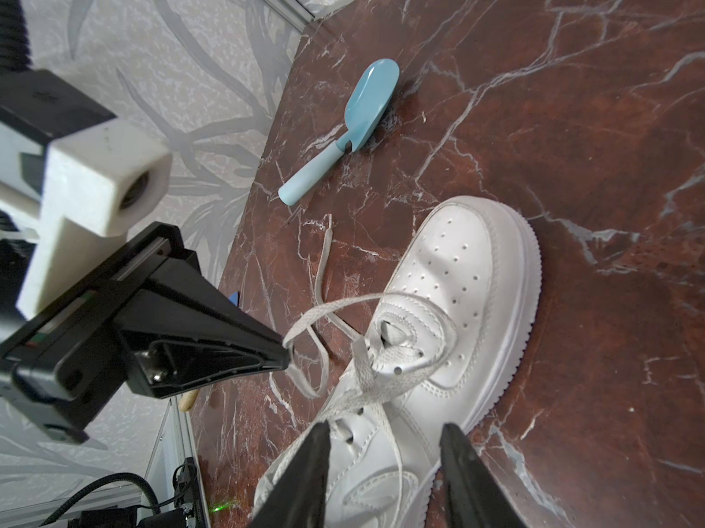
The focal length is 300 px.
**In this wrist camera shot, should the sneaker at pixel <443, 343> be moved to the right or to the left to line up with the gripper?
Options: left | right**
left

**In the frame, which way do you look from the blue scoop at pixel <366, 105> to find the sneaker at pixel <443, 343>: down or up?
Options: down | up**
down

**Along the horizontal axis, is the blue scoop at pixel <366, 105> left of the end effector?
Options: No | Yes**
Yes

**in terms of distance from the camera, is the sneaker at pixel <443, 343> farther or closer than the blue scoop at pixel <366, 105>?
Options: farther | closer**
closer

